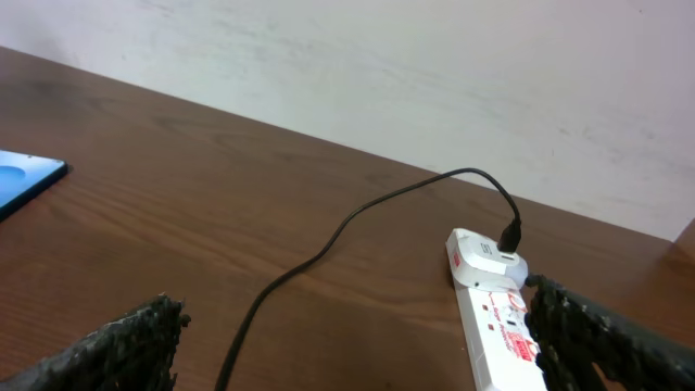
In the wrist view, how should the gripper be shifted to sit in line with the power strip @ (x=503, y=348)? (in cm) Slide 12.9 cm right and 16.3 cm down.
how much left or right till im lined up with the phone @ (x=29, y=173)
(in cm) My estimate is 31.6 cm left.
If the hand keeps moving straight where it points, how far until the fingertips are level with the power strip @ (x=503, y=348)? (in cm) 13.8 cm ahead.
